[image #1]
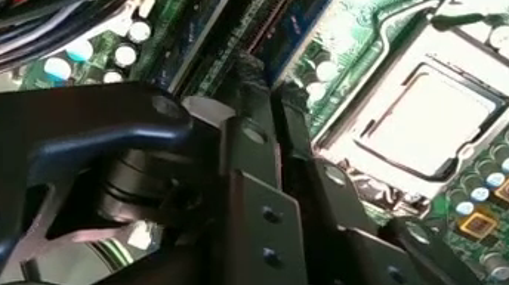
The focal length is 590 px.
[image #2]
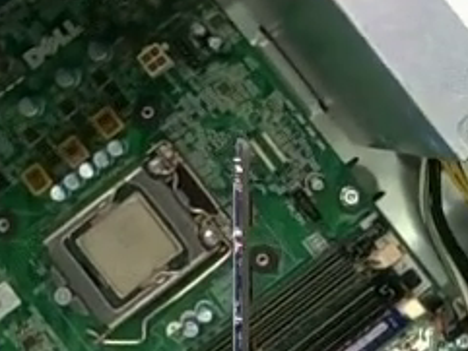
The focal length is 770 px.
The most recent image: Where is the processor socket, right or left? left
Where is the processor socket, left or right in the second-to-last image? right
